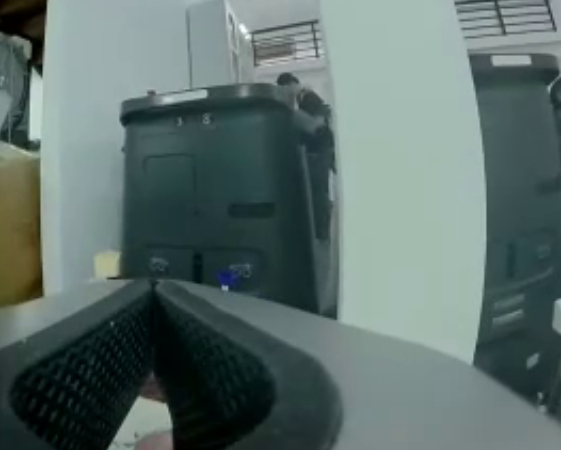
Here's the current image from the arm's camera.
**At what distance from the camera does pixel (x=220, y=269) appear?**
34.4 inches.

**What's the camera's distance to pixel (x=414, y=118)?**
18.4 inches.

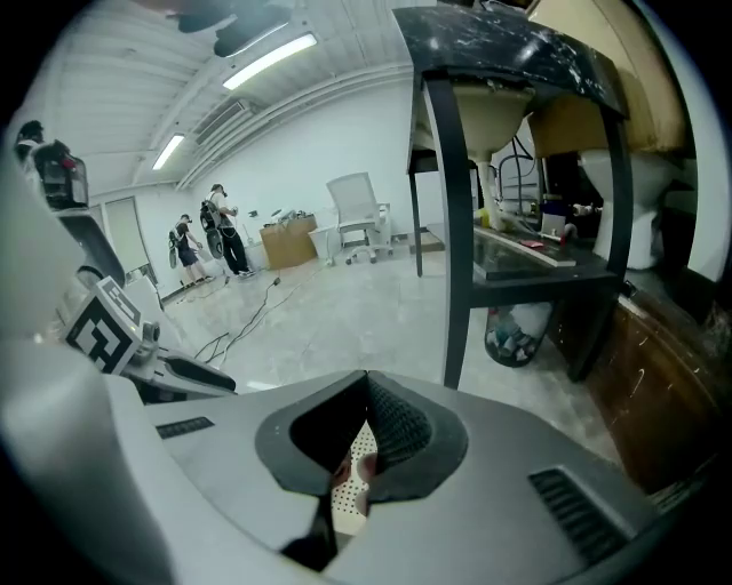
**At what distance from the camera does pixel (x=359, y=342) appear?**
28.7 inches.

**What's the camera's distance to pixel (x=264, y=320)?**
41.6 inches.

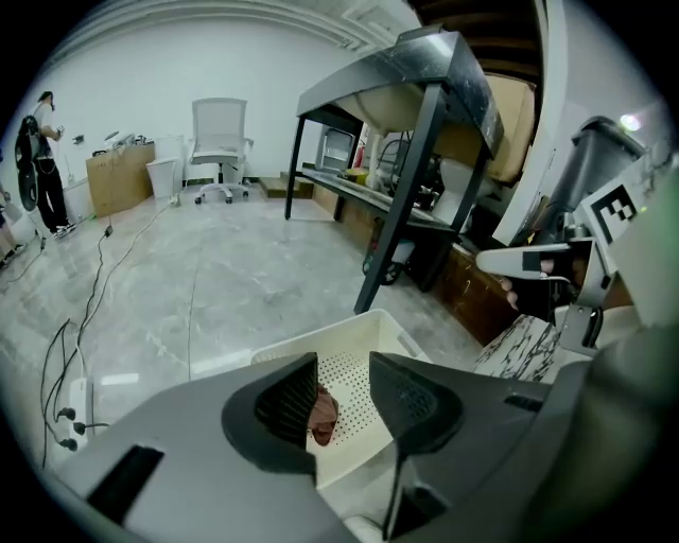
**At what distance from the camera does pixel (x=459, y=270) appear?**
25.9 inches.

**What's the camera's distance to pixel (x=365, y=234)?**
44.8 inches.

